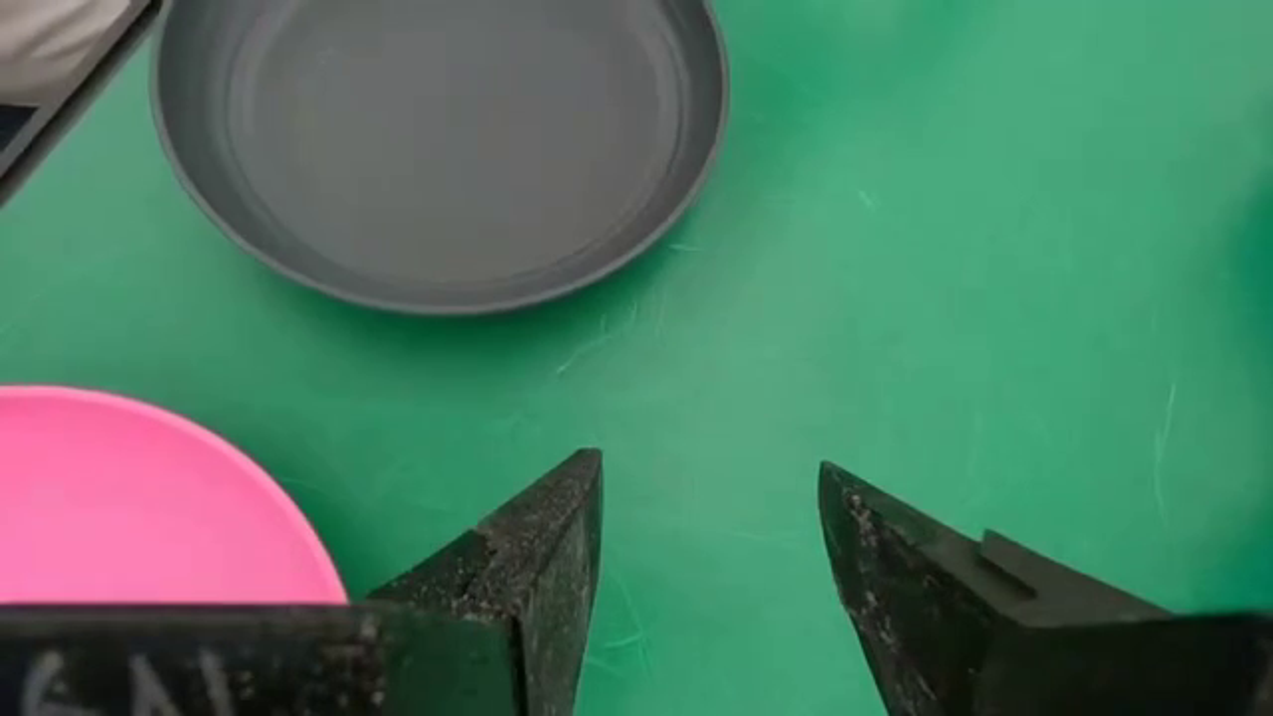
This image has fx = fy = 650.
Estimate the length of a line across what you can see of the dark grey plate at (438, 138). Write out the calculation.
Actual size ≈ 17.4 cm
Opposite edges: (168, 157), (715, 157)
Size in pixels = 715 - 168 = 547 px
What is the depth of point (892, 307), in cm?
23.7
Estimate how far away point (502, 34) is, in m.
0.25
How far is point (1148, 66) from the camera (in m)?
0.29
